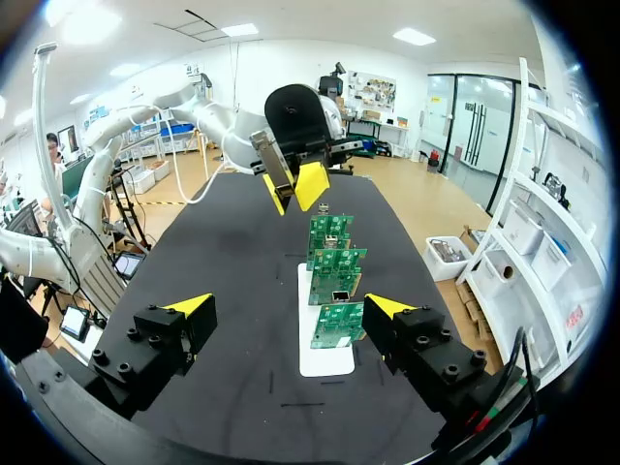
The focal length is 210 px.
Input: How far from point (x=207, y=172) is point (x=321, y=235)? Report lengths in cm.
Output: 289.0cm
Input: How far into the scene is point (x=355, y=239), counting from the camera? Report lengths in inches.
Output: The depth is 19.1in.
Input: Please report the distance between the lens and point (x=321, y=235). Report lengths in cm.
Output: Roughly 31.9cm from the viewpoint.
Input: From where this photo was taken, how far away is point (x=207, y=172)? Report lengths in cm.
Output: I'd say 274.3cm.
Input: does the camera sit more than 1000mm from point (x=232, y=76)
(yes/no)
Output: Yes.
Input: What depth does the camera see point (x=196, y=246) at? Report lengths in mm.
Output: I'd estimate 449mm.
